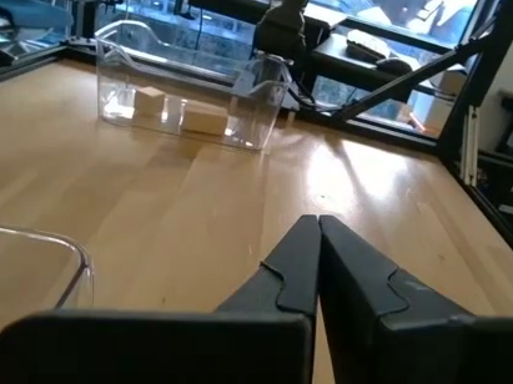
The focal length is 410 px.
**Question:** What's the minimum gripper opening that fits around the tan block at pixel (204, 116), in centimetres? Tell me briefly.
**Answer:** Width-wise, the tan block at pixel (204, 116) comes in at 6 cm.

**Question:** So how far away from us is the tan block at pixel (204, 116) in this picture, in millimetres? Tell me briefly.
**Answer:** From the lens, the tan block at pixel (204, 116) is about 557 mm away.

